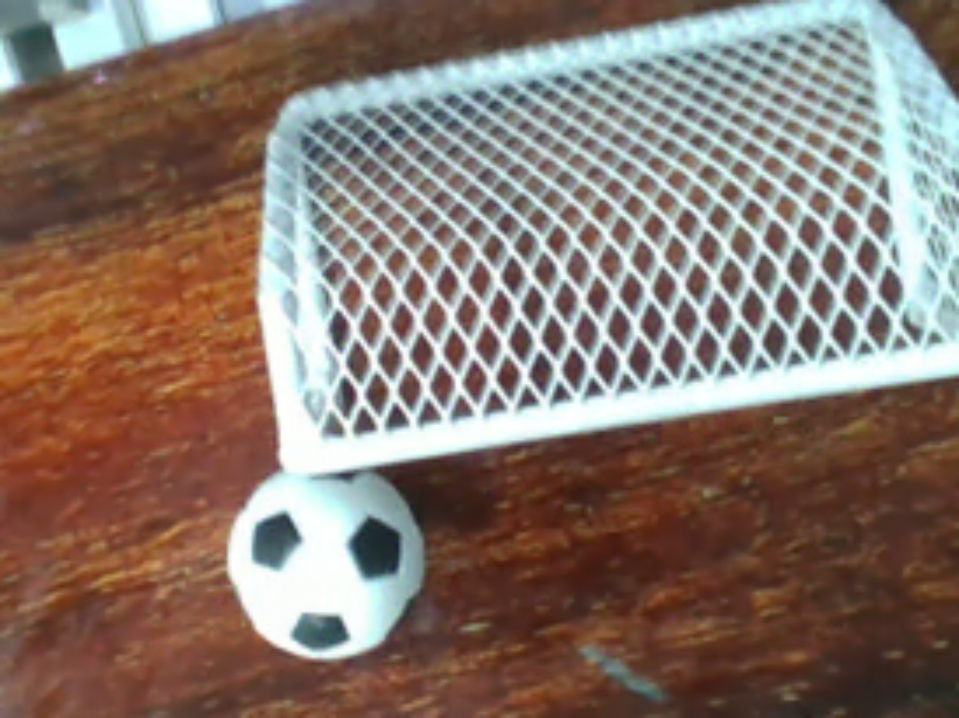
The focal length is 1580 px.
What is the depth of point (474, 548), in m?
0.30
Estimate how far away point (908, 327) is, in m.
0.24
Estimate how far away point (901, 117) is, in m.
0.28
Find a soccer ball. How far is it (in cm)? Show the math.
Position in the image: (323, 548)
Endpoints: (229, 565), (421, 565)
Size in pixels = 421 - 229 = 192 px
Physical size ≈ 3.3 cm
Depth = focal length × physical size / size in pixels = 1580 × 3.3 / 192 = 27.2 cm
